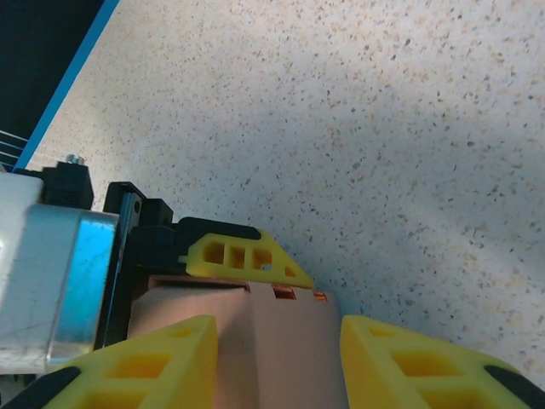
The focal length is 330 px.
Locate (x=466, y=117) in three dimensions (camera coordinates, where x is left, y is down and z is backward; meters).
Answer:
(-0.105, -0.049, -0.179)

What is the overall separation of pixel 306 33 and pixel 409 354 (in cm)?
24.9

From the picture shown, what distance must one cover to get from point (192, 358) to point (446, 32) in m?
0.220

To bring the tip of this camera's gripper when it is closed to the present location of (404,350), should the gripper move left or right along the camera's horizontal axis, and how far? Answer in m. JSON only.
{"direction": "right", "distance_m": 0.026}

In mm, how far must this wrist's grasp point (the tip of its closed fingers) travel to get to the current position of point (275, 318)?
41

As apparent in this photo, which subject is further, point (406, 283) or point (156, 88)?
point (156, 88)

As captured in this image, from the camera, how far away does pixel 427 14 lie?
205 mm

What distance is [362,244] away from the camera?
7.71 inches

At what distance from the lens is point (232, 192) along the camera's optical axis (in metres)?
0.263

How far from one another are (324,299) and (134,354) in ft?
0.357

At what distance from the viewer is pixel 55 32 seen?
1.679 feet

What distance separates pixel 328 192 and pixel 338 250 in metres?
0.038

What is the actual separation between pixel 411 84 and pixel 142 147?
26.7 centimetres

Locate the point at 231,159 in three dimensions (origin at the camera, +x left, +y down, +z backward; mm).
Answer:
(35, -39, -272)

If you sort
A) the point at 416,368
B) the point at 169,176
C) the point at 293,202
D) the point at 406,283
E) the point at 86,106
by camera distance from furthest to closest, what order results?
the point at 86,106, the point at 169,176, the point at 293,202, the point at 406,283, the point at 416,368

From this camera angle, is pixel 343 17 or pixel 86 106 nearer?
pixel 343 17

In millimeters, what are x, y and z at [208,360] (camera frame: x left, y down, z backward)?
(17, 39, -85)

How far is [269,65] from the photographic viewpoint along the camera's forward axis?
10.70 inches

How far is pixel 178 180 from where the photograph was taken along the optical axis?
0.304 meters

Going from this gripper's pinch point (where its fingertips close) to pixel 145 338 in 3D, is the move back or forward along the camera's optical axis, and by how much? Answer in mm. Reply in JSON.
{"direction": "back", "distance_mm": 17}

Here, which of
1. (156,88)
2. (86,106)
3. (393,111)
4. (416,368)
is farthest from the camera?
(86,106)

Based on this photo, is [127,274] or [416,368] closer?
[416,368]

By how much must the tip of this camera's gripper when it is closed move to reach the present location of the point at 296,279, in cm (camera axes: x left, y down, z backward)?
(-1.0, 0.0, -6.7)

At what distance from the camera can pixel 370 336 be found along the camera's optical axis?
0.249 ft

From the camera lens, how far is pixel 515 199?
159 mm

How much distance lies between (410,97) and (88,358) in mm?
203

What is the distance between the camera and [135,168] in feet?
1.140
